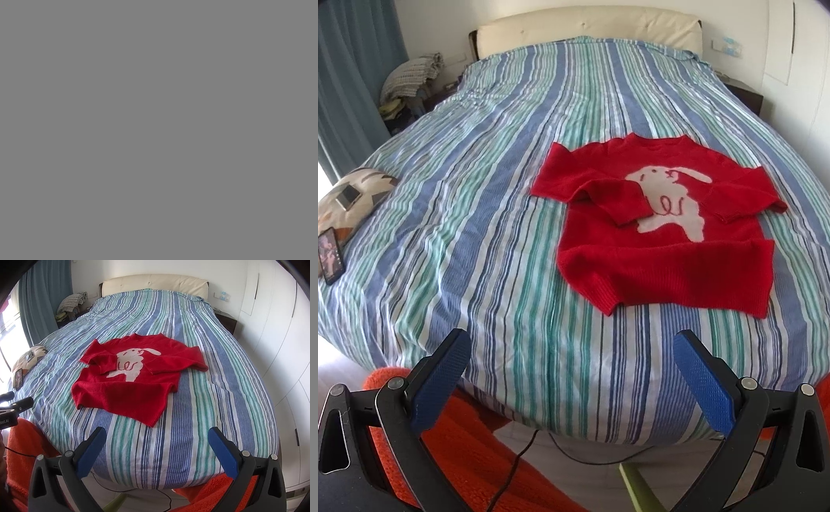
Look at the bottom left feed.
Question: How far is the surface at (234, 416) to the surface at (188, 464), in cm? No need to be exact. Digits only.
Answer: 19

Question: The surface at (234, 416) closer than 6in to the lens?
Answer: no

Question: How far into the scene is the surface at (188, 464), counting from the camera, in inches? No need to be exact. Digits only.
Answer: 9

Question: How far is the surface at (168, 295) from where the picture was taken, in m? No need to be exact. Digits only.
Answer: 1.09

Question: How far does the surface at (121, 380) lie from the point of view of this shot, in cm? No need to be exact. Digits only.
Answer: 35

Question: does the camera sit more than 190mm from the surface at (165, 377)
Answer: yes

